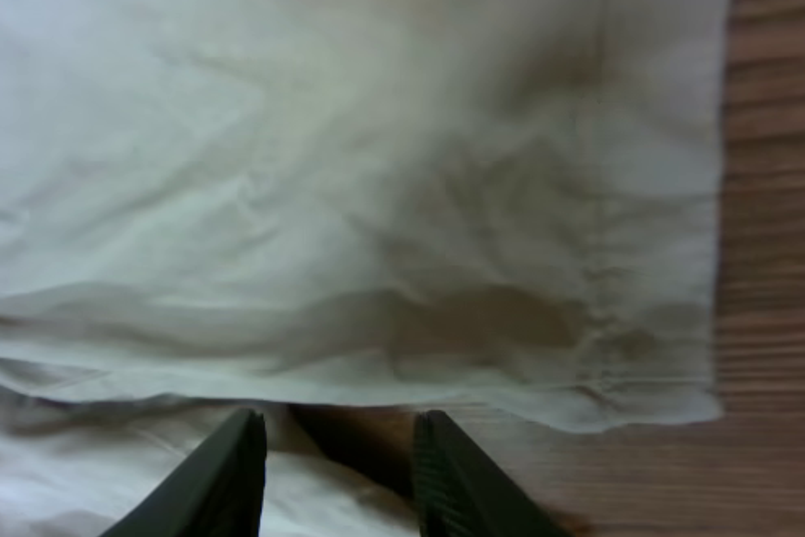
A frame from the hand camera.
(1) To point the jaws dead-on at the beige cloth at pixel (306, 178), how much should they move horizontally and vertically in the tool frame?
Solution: left by 0.9 centimetres, up by 2.3 centimetres
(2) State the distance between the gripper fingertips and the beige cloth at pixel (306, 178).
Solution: 8.5 centimetres
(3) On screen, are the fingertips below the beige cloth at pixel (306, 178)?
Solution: yes
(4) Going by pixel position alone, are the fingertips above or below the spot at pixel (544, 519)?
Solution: above
